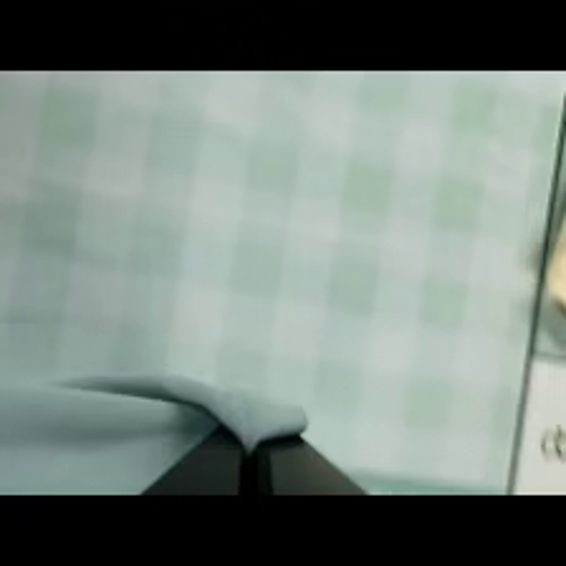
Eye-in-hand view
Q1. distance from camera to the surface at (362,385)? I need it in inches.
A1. 18.6

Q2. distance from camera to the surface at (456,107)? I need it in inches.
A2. 19.1

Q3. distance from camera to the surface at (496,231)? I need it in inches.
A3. 19.1

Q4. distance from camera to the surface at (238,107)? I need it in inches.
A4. 18.1

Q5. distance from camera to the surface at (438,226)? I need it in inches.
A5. 19.0

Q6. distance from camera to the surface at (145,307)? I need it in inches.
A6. 17.7

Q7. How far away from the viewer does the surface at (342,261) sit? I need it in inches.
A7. 18.7

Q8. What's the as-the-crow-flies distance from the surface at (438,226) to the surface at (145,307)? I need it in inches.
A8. 9.8

